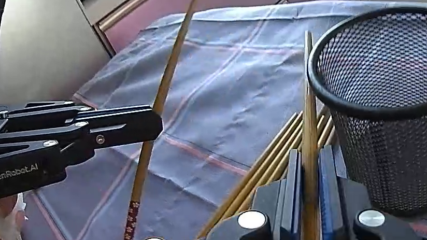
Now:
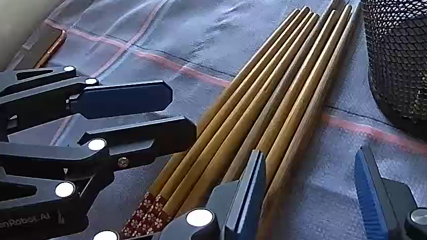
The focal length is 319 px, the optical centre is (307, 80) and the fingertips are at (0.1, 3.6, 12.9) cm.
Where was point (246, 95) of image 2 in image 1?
[260, 180]
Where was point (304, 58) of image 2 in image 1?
[302, 150]
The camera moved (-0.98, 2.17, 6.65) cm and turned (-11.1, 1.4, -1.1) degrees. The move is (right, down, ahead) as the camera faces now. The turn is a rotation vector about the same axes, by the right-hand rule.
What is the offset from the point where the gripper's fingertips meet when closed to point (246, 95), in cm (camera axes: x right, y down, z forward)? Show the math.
Same point in image 1: (260, 180)
Lens distortion: too large to triangulate
Estimated depth ≈ 16.2 cm
Right of the camera = (x - centre x) * depth / focal length = (246 - 307) * 16.2 / 319 = -3.1 cm
Down from the camera = (y - centre y) * depth / focal length = (95 - 80) * 16.2 / 319 = 0.8 cm
Offset = (right, down, depth) - fingertips = (-3.1, 0.8, 16.2) - (0.1, 3.6, 12.9) = (-3.2, -2.8, 3.3) cm
Between the fingers? no
